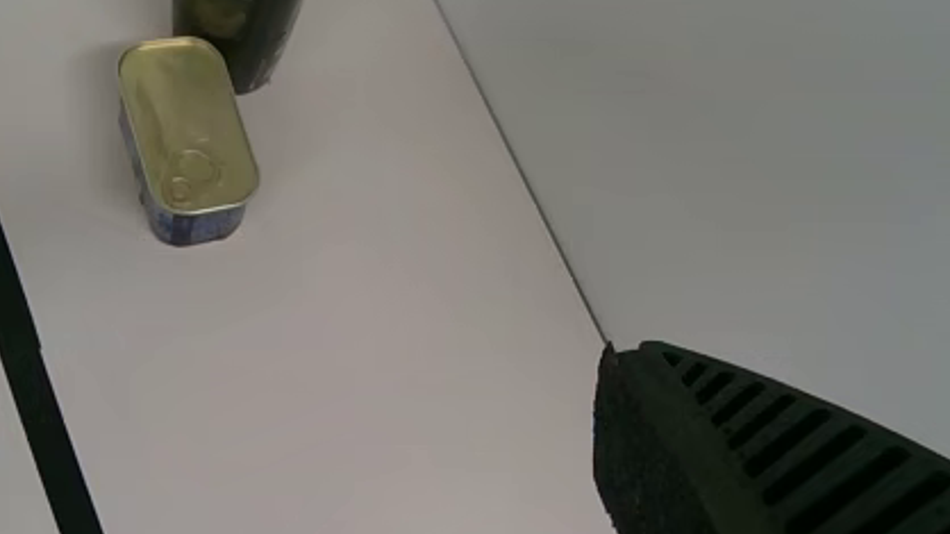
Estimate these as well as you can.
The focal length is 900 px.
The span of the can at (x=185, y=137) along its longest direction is 10.6 cm.
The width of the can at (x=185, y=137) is 5.9 cm.
